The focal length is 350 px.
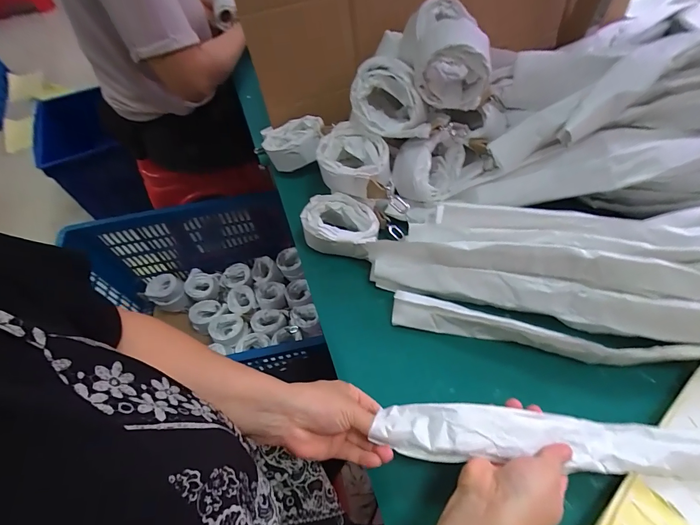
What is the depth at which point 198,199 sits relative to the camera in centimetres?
107.8

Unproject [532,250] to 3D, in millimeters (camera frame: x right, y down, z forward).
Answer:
(208, -13, 402)

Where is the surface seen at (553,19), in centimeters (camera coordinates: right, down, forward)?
(38.5, -45.9, 66.7)

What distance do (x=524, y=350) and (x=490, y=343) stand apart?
3.8 cm

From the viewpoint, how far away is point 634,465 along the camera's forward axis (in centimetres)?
32.6

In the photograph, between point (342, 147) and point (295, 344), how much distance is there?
1.464ft

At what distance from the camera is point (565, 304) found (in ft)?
1.329

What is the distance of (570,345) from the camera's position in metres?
0.390

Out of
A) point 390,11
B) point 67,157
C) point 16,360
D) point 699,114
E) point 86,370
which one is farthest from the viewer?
point 67,157

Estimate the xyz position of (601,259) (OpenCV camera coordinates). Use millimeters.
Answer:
(267, -3, 375)

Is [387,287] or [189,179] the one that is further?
[189,179]

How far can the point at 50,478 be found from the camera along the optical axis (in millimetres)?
168

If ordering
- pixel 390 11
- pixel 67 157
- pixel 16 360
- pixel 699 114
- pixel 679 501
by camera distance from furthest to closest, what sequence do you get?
pixel 67 157 → pixel 390 11 → pixel 699 114 → pixel 679 501 → pixel 16 360

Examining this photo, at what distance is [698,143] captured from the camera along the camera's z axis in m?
0.421

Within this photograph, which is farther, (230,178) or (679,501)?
(230,178)

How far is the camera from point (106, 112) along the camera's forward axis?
1101 millimetres

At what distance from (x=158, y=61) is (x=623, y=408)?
0.927 metres

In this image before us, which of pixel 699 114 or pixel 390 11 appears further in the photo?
pixel 390 11

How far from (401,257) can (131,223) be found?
0.954m

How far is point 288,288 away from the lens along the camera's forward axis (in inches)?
47.68

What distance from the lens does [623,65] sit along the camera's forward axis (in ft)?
1.364

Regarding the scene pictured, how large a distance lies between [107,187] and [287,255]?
0.713 metres

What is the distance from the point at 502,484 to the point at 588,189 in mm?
359
